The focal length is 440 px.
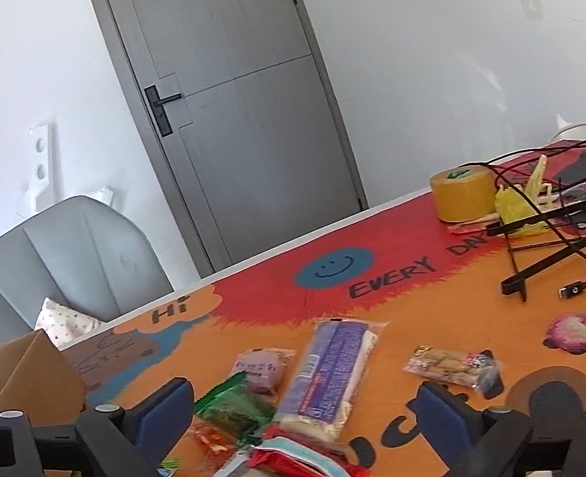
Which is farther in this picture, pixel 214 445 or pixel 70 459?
pixel 214 445

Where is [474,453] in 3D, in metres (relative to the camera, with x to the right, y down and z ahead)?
(0.033, 0.038, 0.069)

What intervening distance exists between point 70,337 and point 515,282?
0.867 m

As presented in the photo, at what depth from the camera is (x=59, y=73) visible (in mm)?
1645

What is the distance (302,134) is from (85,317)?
53.23 inches

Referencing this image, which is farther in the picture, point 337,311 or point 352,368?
point 337,311

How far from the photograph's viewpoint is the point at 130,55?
1.710 metres

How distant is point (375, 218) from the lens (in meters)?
0.607

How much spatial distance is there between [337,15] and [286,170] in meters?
0.744

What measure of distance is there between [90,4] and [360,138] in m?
1.333

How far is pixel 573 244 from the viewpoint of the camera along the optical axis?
0.358m

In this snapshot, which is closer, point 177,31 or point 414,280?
point 414,280

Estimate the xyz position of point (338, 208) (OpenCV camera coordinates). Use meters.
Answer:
(0.219, -0.147, 2.132)

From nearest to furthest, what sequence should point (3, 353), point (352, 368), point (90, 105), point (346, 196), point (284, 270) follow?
point (352, 368) → point (3, 353) → point (284, 270) → point (90, 105) → point (346, 196)

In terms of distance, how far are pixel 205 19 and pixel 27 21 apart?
2.663ft

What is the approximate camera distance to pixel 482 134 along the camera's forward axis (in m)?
1.027

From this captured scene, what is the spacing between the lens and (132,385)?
16.31 inches

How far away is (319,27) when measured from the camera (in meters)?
1.772

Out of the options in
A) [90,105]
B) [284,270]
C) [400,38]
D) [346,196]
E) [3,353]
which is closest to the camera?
[3,353]

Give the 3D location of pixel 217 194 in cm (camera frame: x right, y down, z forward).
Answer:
(-33.4, -19.9, 196.7)

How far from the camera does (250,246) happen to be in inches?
81.60

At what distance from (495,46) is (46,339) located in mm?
963

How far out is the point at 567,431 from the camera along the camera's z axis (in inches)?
2.89
